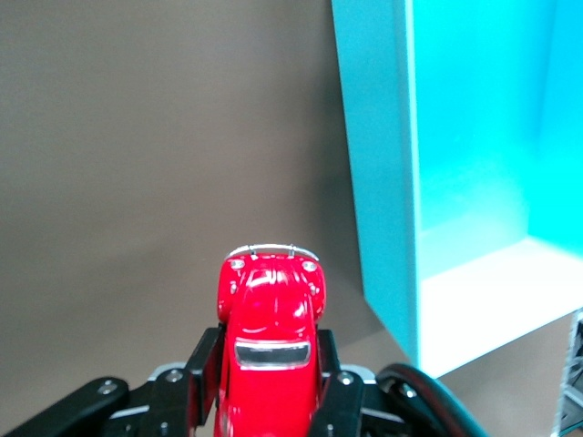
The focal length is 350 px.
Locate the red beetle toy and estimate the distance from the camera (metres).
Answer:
(270, 314), 0.133 metres

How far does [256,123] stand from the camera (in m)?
0.267

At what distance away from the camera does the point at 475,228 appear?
1.272 ft

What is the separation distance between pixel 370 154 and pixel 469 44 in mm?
153

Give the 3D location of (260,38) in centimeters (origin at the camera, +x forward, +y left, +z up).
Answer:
(24.7, 2.3, 12.8)

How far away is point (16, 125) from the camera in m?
0.216

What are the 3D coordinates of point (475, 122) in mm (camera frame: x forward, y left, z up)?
(337, -175, 94)

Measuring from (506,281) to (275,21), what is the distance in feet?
1.115

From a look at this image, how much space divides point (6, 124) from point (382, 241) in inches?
10.33

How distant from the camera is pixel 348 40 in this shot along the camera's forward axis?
239 millimetres

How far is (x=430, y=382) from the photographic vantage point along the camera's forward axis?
0.364 ft

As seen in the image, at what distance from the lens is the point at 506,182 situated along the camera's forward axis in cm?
37.8

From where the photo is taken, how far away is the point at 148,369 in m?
0.309

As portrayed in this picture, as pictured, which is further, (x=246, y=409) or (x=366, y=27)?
(x=366, y=27)

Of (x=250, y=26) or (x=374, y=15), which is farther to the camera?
(x=250, y=26)

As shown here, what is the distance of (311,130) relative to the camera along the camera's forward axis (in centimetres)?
28.4

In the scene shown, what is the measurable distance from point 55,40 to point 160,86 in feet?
0.204

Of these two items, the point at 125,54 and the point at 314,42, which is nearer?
the point at 125,54
